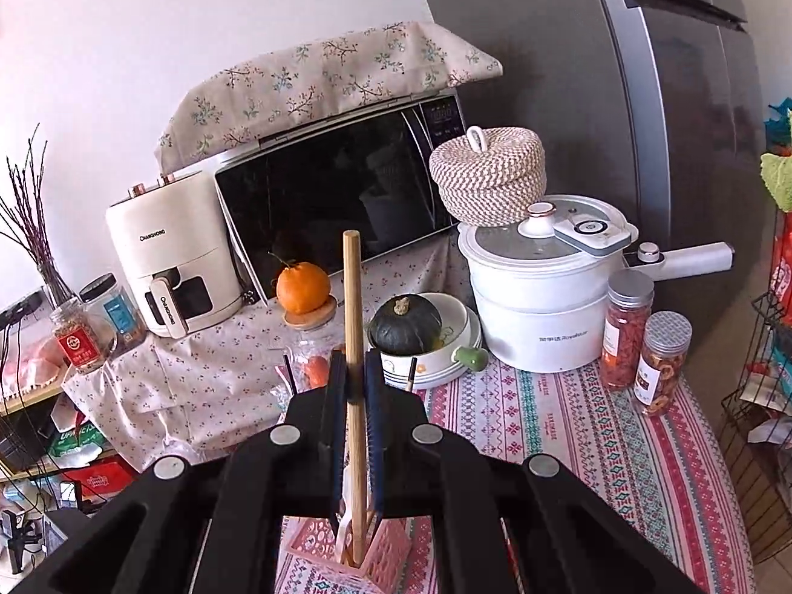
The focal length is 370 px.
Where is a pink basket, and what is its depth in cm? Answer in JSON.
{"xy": [378, 576], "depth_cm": 24.0}
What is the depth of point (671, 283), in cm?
49.3
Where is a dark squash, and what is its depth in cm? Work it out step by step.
Position in the image: (405, 328)
Endpoints: (405, 294), (405, 355)
Apparent size = 355 − 294 = 61 px
True size ≈ 8.4 cm
Distance from the camera = focal length × true size ÷ apparent size = 370 × 8.4 ÷ 61 = 51.0 cm
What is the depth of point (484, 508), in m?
0.052
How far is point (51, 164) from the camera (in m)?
0.713
